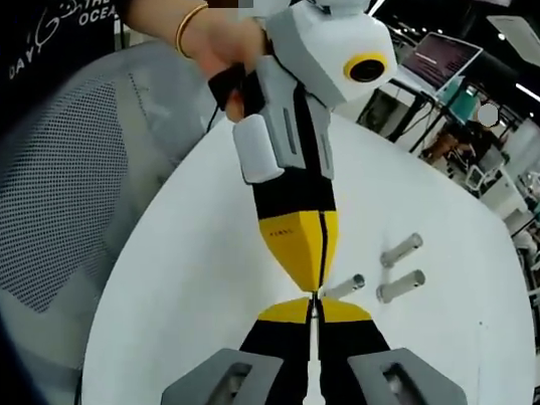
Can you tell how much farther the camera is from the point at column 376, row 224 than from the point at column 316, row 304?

7.5 inches

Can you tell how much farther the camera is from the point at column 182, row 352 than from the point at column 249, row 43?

1.6 inches

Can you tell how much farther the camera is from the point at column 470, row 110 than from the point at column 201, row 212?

29.4 inches

